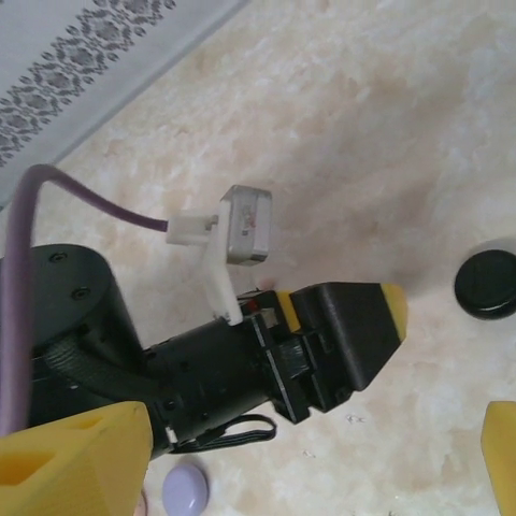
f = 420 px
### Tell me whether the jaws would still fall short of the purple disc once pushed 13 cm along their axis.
yes

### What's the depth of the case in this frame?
27.3 cm

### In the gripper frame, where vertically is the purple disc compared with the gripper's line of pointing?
28.6 cm down

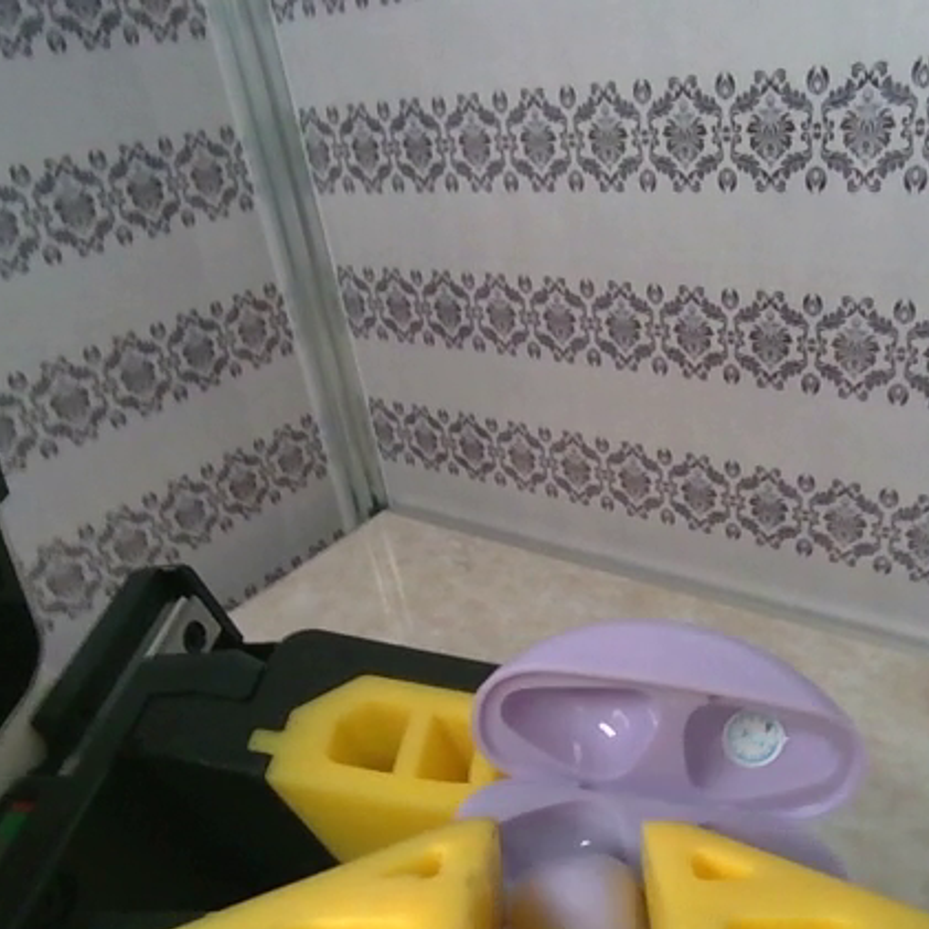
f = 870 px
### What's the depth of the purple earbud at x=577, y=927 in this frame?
8.2 cm

